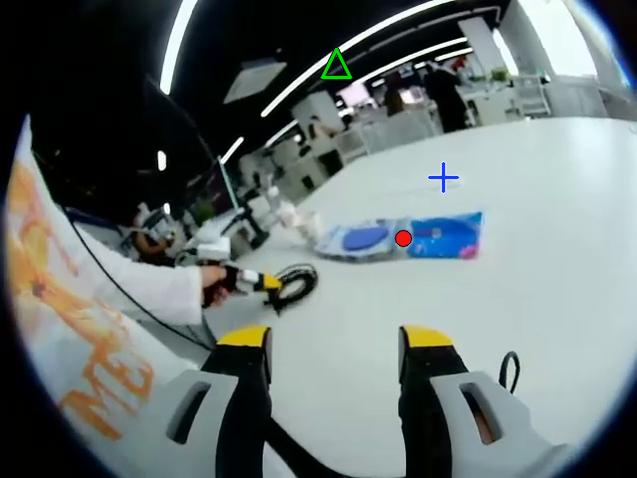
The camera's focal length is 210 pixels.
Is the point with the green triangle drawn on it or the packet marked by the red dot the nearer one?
the packet marked by the red dot
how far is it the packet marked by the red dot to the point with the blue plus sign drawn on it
about 28.5 cm
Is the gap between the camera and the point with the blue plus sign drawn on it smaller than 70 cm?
yes
